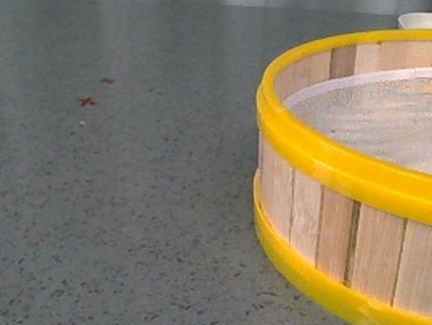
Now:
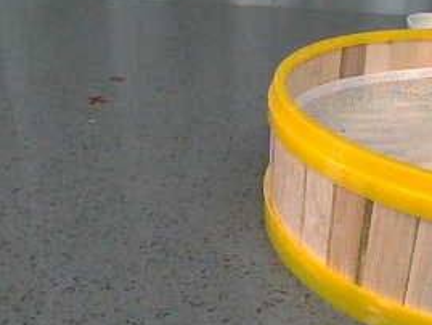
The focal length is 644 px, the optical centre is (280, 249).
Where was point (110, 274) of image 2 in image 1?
[98, 277]
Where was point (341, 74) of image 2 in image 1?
[330, 75]
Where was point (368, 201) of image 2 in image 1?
[356, 203]
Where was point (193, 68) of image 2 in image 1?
[184, 69]
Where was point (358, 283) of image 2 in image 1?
[347, 285]
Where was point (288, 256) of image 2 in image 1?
[277, 258]
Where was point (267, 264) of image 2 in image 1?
[256, 266]
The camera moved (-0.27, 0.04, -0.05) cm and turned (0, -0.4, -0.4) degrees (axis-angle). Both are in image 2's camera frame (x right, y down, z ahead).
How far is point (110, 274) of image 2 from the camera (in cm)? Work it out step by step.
In image 1: (98, 277)
Lens distortion: small
With the camera's turn undone = (98, 277) rotated by (0, 0.4, 0.4) degrees = (103, 276)
Disparity in x = 103 - 110 = -7 px, too small to triangulate
Estimated depth ≈ 26.6 cm
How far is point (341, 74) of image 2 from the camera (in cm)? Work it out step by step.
In image 1: (330, 75)
Lens distortion: small
With the camera's turn undone = (330, 75) rotated by (0, 0.4, 0.4) degrees = (336, 75)
Disparity in x = 336 - 341 = -5 px, too small to triangulate
Estimated depth ≈ 35.4 cm
